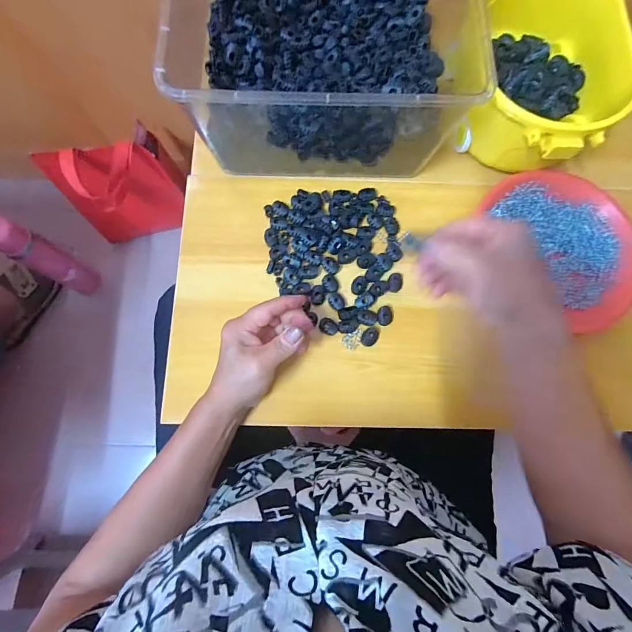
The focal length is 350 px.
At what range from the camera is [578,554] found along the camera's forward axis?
0.246 metres

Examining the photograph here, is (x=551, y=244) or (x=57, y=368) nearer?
(x=551, y=244)

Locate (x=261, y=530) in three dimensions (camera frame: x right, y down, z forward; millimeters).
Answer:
(-35, 140, 231)

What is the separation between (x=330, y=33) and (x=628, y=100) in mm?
335

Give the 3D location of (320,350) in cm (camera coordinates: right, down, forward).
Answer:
(0.5, 3.8, 39.6)

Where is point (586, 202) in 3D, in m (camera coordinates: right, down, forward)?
(0.328, -0.138, 0.429)

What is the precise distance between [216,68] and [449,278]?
0.342 m

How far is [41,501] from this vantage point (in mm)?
805

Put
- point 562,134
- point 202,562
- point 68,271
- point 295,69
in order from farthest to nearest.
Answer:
point 68,271 → point 295,69 → point 562,134 → point 202,562

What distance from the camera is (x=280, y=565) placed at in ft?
0.698

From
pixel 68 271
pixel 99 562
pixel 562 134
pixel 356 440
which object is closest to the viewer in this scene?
pixel 99 562

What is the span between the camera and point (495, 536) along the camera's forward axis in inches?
17.22

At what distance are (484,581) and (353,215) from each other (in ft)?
1.156

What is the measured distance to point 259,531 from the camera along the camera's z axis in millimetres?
231

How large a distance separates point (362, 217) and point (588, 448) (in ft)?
1.020

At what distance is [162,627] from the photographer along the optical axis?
0.586ft

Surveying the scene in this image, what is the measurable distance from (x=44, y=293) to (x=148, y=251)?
0.885 ft

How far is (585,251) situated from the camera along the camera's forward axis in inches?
16.41

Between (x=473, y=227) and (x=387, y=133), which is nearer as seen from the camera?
(x=473, y=227)

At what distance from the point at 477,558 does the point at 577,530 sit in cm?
10.3

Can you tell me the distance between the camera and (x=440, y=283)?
30.9cm

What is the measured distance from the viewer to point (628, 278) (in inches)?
15.91

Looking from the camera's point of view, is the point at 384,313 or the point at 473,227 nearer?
the point at 473,227
